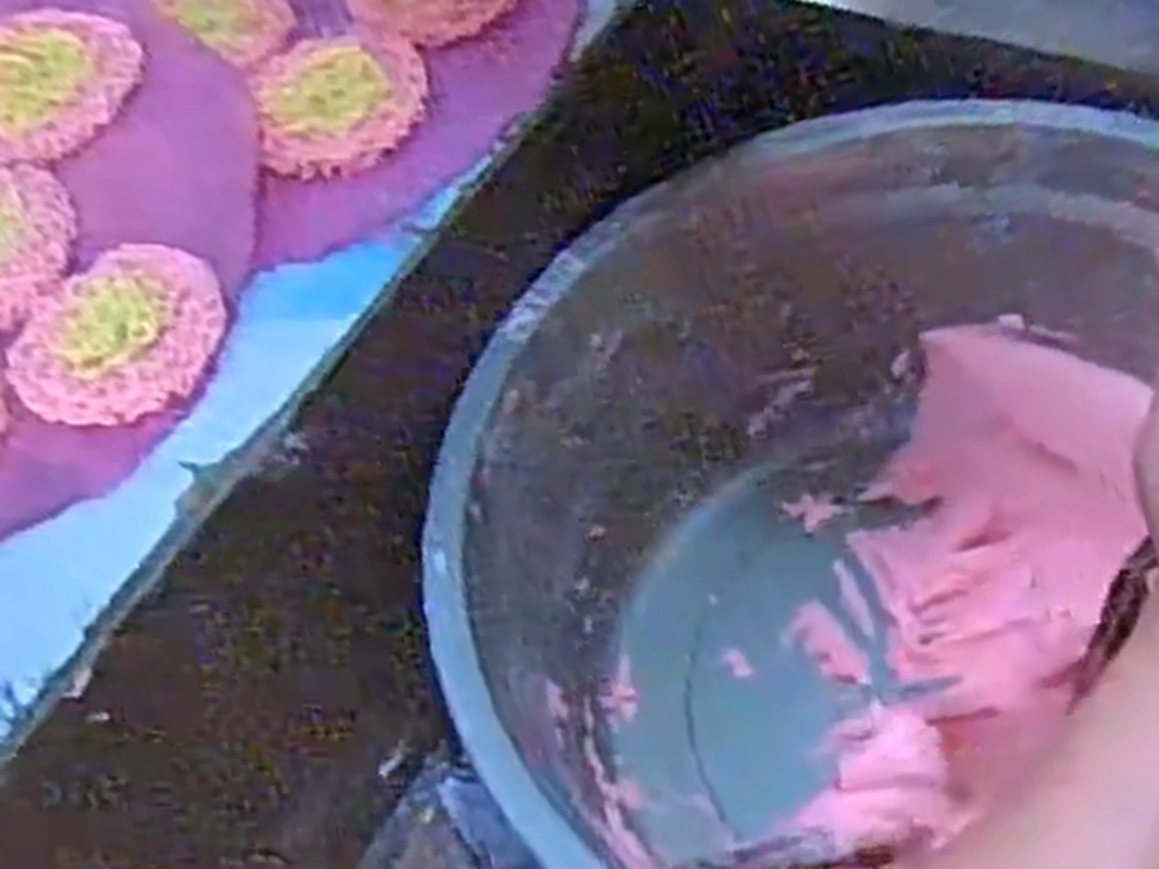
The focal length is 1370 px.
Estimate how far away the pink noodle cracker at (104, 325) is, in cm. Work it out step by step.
Edge pixels: (15, 337), (224, 337)
Physical span: about 7.5 cm
Span in pixels = 224 - 15 = 209 px
Distance from the camera = focal length * physical span / span in pixels = 1370 * 7.5 / 209 = 49.2 cm
